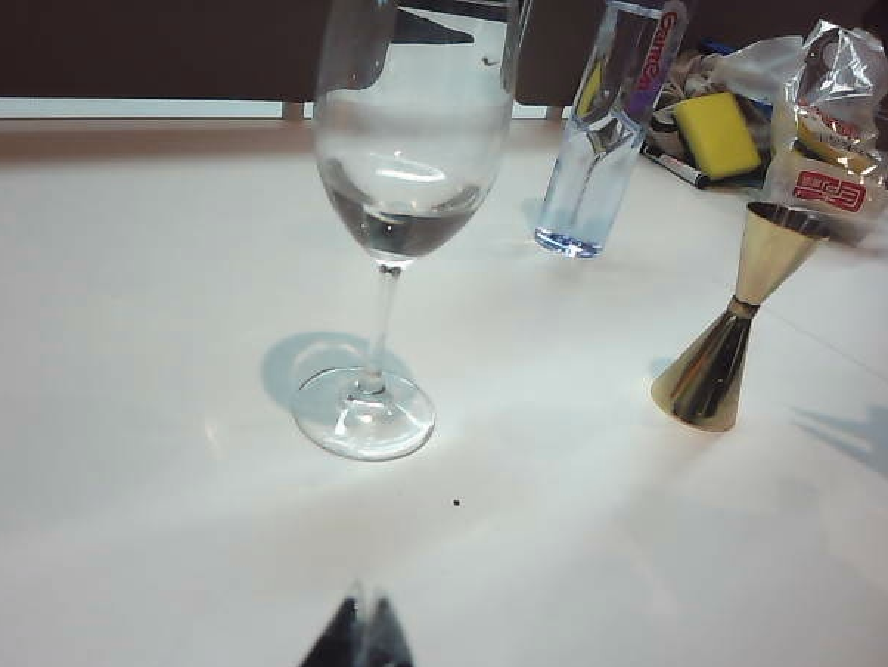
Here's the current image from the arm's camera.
end effector to the jigger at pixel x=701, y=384 axial (metres)	0.268
the jigger lateral displacement from the jaws (metres)	0.163 to the right
